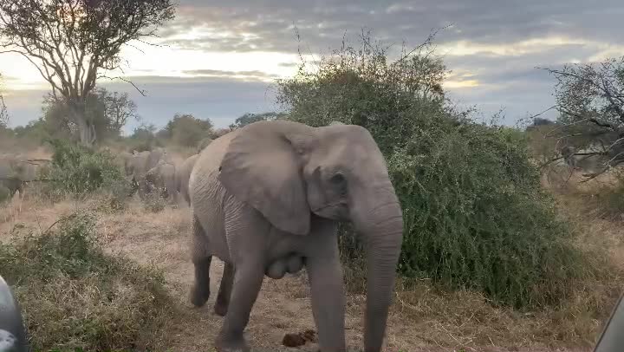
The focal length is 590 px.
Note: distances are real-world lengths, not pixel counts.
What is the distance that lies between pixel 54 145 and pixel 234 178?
13206mm

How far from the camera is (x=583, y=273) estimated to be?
7.44m

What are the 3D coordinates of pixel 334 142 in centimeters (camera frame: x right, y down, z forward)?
(15, -23, 398)

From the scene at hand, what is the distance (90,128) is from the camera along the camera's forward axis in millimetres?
22062

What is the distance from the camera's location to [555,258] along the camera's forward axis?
7.39m

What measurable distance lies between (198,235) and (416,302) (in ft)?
8.54

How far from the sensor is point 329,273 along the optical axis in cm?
430

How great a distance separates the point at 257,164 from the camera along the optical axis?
166 inches

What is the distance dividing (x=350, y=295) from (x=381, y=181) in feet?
11.5

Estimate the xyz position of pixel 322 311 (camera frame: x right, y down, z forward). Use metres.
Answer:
(0.08, 0.98, 4.27)

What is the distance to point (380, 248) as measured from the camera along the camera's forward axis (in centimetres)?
372

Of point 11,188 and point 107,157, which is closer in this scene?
point 11,188

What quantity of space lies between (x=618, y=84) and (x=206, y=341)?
11.2 metres

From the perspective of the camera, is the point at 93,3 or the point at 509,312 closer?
the point at 509,312

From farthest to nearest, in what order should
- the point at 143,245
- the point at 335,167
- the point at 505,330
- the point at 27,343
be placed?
the point at 143,245 → the point at 505,330 → the point at 335,167 → the point at 27,343

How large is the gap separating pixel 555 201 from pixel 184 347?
21.0ft

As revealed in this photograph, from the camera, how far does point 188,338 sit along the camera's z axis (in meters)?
5.60

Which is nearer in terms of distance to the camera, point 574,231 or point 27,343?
point 27,343

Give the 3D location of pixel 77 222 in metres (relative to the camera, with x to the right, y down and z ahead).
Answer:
(-2.42, 0.48, 6.11)

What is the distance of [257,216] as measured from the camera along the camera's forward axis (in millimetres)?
4332

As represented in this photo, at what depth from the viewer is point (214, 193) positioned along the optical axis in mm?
4926

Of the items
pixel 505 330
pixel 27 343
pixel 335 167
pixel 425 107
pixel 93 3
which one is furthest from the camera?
pixel 93 3

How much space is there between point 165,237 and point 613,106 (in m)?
9.71
